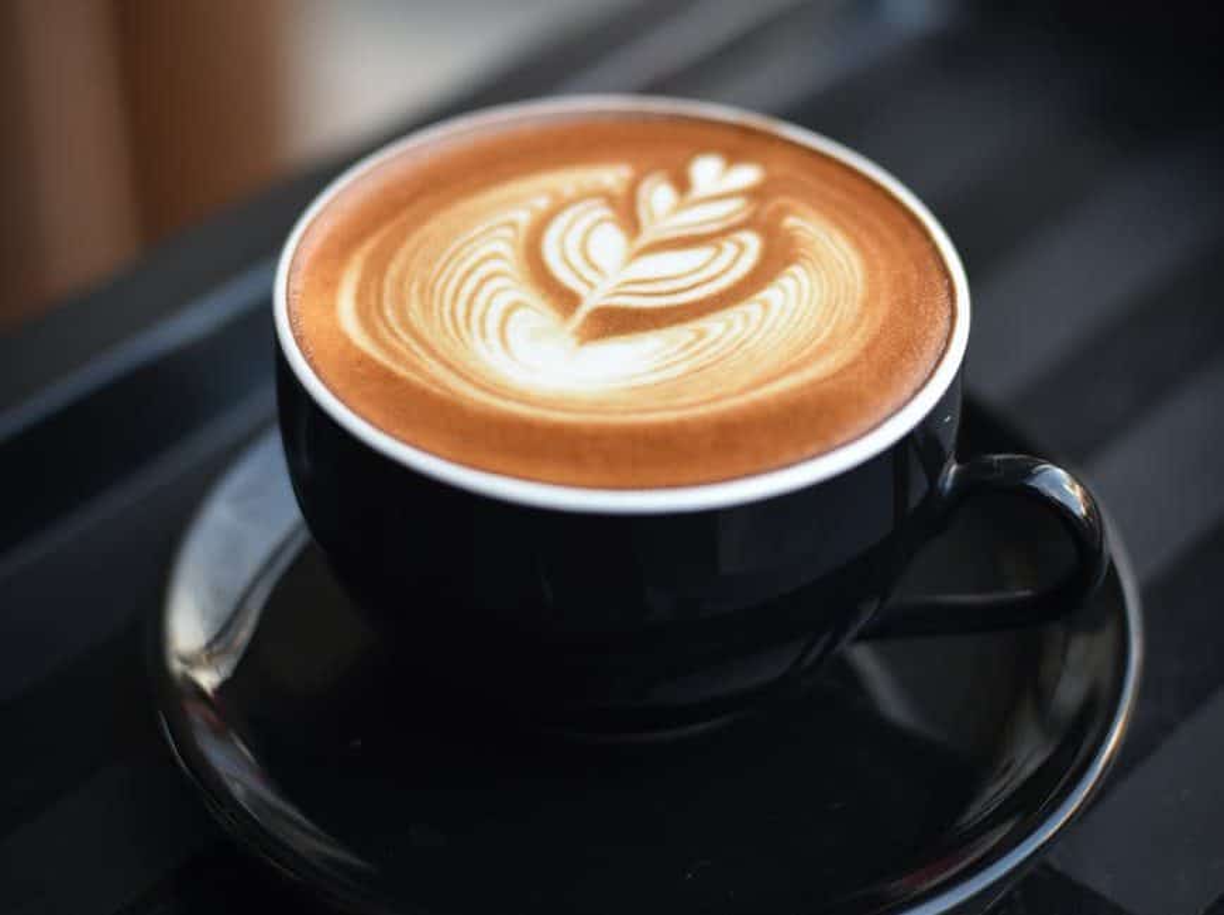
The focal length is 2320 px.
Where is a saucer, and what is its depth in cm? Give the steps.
Location: (633, 815)
Edge pixels: (168, 731), (1106, 766)
Span in pixels = √((1106 - 168)² + (766 - 731)²) = 939 px
True span ≈ 14.2 cm
Distance from the camera = focal length · true span / span in pixels = 2320 · 14.2 / 939 = 35.1 cm
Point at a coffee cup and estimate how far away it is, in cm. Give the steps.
Location: (612, 434)
Edge pixels: (279, 333), (1097, 513)
Span in pixels = √((1097 - 279)² + (513 - 333)²) = 838 px
True span ≈ 12.4 cm
Distance from the camera = focal length · true span / span in pixels = 2320 · 12.4 / 838 = 34.3 cm
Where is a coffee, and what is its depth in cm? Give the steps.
Location: (621, 299)
Edge pixels: (288, 288), (948, 305)
Span in pixels = √((948 - 288)² + (305 - 288)²) = 660 px
True span ≈ 10.2 cm
Distance from the camera = focal length · true span / span in pixels = 2320 · 10.2 / 660 = 35.9 cm
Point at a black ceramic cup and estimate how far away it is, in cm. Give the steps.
Location: (663, 549)
Edge pixels: (319, 543), (1103, 532)
Span in pixels = √((1103 - 319)² + (543 - 532)²) = 784 px
True span ≈ 11.3 cm
Distance from the camera = focal length · true span / span in pixels = 2320 · 11.3 / 784 = 33.4 cm
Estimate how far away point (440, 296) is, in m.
0.359
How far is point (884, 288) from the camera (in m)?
0.357
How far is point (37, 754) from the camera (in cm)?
36.4
